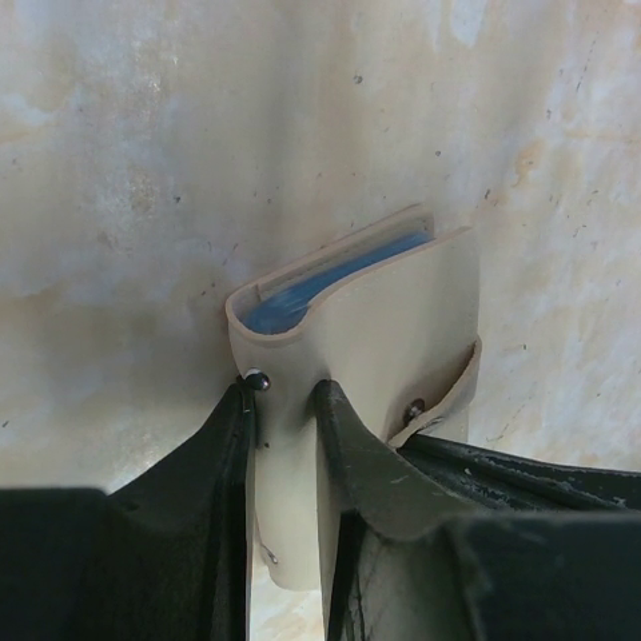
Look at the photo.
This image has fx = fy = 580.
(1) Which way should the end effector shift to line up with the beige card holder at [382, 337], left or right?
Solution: right
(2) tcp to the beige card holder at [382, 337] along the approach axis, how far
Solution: 13 mm
